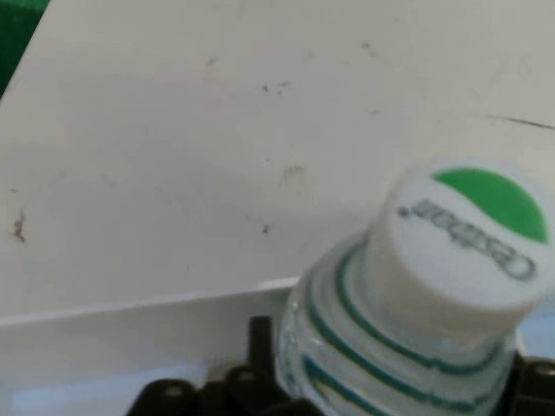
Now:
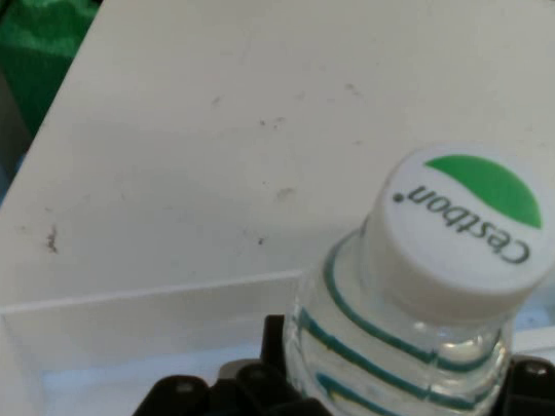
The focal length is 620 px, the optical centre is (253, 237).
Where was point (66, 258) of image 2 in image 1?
[35, 249]
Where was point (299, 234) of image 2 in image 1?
[309, 221]
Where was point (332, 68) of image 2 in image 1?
[344, 24]
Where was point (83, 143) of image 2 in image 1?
[55, 111]
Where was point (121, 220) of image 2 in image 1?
[101, 203]
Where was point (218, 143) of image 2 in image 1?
[213, 112]
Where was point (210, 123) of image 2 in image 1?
[203, 89]
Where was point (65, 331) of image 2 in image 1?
[30, 348]
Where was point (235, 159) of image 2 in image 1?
[234, 132]
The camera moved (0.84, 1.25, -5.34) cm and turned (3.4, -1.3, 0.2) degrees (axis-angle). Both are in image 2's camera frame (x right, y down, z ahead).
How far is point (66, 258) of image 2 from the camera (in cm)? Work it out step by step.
Same point in image 1: (35, 249)
Lens distortion: small
Corrected for the turn = (35, 249) rotated by (-3.4, 1.3, -0.2) degrees = (50, 286)
Shift in y = 286 - 258 = 28 px
Pixels from centre = 286 - 237 = 49 px
Depth = (focal length * move down - pixels from centre * move ahead) / shift = (620 * 1.25 - 49 * (-5.34)) / 28 = (775 - (-261.66)) / 28 = 1036.66 / 28 = 37.0 cm
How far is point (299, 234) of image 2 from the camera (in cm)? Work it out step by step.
Same point in image 1: (309, 221)
Lens distortion: small
Corrected for the turn = (309, 221) rotated by (-3.4, 1.3, -0.2) degrees = (323, 258)
Shift in x = 323 - 299 = 24 px
Pixels from centre = 323 - 253 = 70 px
Depth = (focal length * move right - pixels from centre * move ahead) / shift = (620 * 0.84 - 70 * (-5.34)) / 24 = (520.8 - (-373.8)) / 24 = 894.6 / 24 = 37.3 cm
